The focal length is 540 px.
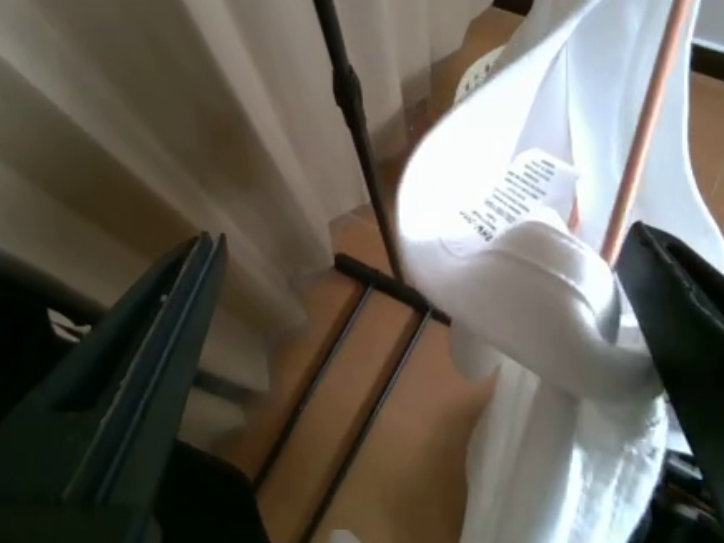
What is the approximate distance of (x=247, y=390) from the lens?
4.170ft

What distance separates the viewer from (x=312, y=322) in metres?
1.401

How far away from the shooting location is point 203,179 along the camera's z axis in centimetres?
83.3

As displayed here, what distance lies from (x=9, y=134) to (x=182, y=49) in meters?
0.210

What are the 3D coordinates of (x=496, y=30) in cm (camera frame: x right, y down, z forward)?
(39.5, -70.2, 155.8)

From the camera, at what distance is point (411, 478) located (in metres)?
1.234

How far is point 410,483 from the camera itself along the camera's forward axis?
4.037 ft

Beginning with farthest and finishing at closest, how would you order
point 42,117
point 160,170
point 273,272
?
point 273,272, point 160,170, point 42,117

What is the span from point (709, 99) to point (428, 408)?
3.629 ft

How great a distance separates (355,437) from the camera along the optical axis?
1283 millimetres

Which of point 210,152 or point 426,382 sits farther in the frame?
point 426,382

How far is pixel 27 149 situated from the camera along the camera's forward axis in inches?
22.46

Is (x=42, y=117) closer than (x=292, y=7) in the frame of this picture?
Yes

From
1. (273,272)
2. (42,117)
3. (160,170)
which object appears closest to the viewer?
(42,117)

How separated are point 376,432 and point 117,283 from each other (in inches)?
29.38

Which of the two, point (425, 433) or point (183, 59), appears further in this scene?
point (425, 433)

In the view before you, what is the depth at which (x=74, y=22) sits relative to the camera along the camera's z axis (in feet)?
1.716

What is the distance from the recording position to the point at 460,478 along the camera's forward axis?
1211 millimetres

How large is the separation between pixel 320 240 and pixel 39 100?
2.602ft

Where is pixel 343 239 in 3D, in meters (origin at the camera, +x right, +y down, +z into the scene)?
(-0.046, -0.088, 1.470)

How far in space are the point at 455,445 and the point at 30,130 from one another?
102.8cm

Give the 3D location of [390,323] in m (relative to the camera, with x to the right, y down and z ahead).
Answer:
(0.074, 0.132, 1.371)

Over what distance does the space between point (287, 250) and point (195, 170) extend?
41.0 centimetres
